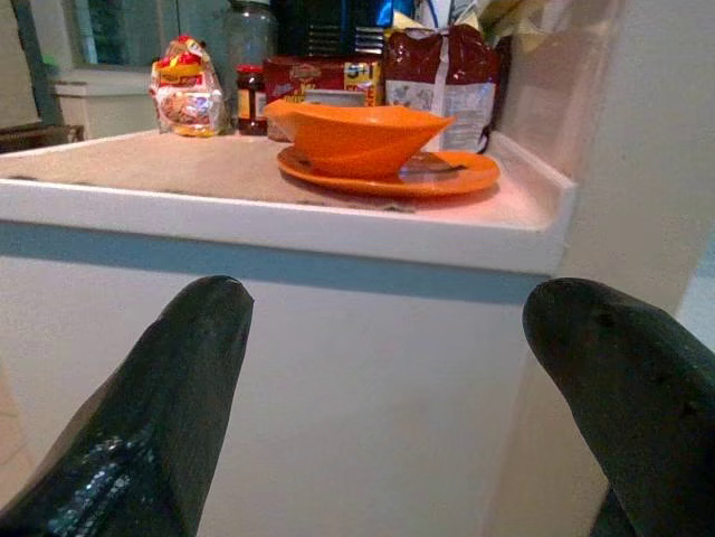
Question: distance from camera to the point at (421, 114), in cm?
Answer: 50 cm.

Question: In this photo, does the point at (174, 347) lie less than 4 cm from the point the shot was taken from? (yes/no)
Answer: No.

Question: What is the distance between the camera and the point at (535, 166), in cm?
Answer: 40 cm.

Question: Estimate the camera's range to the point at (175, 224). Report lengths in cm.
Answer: 37 cm.

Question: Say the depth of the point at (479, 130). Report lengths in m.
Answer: 0.63 m.

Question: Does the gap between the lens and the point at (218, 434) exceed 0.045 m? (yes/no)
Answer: Yes.

